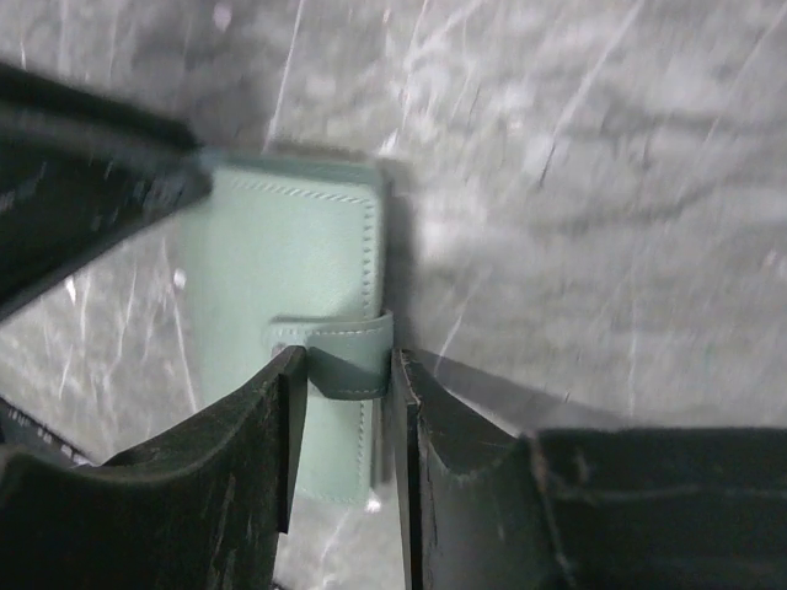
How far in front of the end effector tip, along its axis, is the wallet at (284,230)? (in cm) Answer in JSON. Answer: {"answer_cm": 2.5}
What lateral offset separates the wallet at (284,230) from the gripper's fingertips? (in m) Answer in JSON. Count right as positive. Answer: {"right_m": -0.017}
